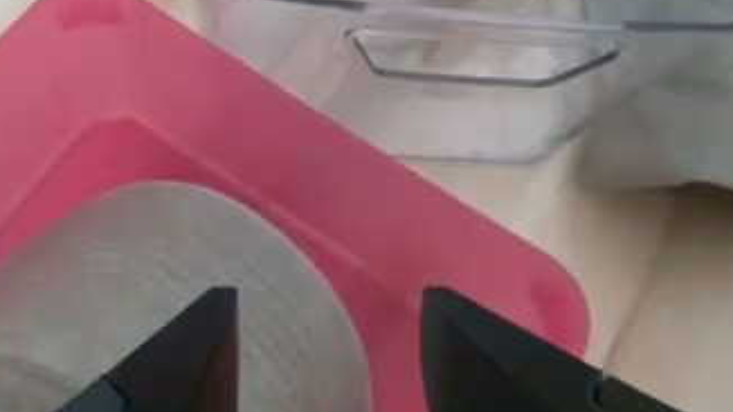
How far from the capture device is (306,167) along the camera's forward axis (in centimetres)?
25.6

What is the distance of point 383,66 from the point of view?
30.7 cm

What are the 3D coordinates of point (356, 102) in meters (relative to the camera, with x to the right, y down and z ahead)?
(-0.005, -0.042, 0.297)

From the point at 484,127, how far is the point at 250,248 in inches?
5.01

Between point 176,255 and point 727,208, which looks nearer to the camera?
point 176,255

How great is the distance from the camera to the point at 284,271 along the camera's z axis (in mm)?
222

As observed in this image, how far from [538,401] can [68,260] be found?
0.588ft

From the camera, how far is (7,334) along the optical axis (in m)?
0.197

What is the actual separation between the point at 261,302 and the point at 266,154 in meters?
0.067

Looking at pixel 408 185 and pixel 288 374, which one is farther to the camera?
pixel 408 185

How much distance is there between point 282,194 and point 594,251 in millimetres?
123

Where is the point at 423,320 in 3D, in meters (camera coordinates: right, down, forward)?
(0.007, 0.016, 0.103)

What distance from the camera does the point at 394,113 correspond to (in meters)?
0.300

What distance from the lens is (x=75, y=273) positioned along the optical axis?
0.210m

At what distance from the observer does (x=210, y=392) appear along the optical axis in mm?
79

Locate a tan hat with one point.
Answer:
[106,352]

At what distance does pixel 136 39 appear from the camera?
257mm
